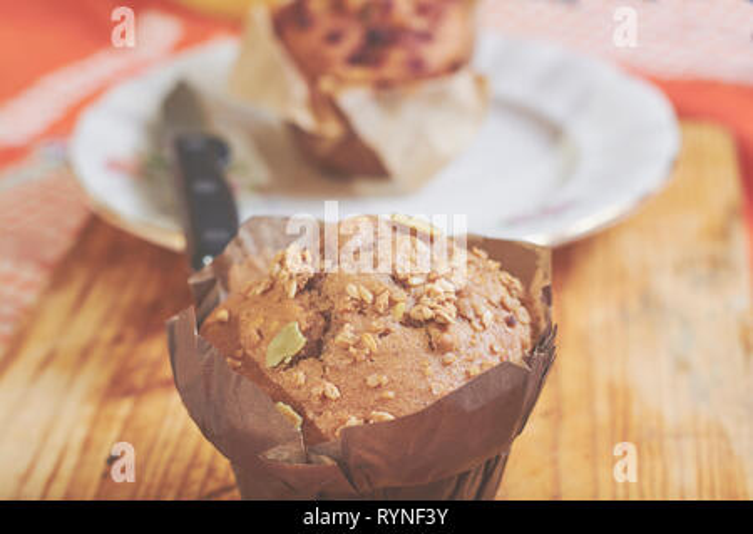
### What's the grasp width for the parchment paper wrapper near (375, 449) (inches)? Digits only.
3.1

### Longest side of the white ceramic plate near (502, 179) — how long (inches)? Digits only.
8.8

### In this picture, how far from the camera is the parchment paper wrapper near (375, 449) (inches)? Digits only.
11.8

